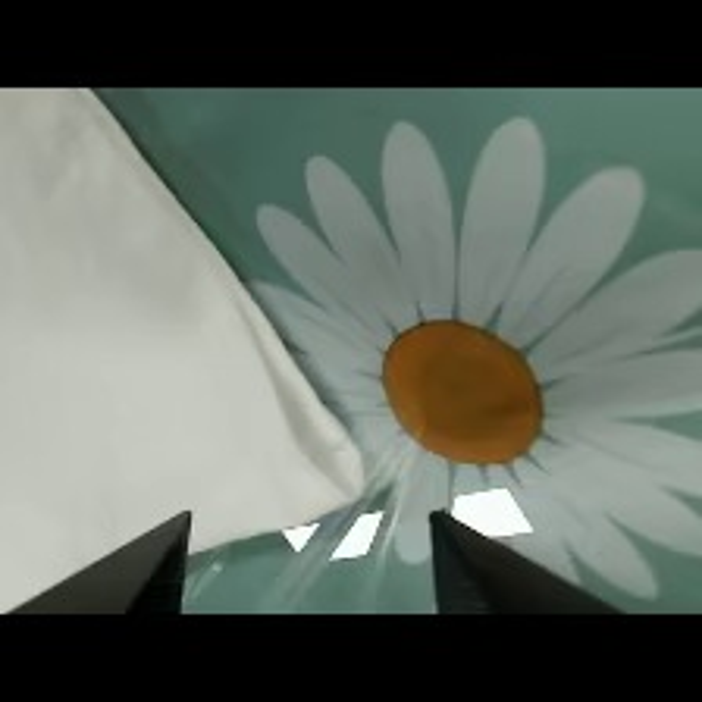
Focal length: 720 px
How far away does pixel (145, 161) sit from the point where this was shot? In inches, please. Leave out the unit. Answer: 7.1
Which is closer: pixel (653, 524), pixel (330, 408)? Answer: pixel (653, 524)
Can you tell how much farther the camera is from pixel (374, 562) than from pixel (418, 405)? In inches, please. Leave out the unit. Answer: 1.7
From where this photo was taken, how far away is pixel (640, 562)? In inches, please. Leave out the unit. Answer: 6.6
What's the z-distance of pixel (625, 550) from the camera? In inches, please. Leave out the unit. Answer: 6.6
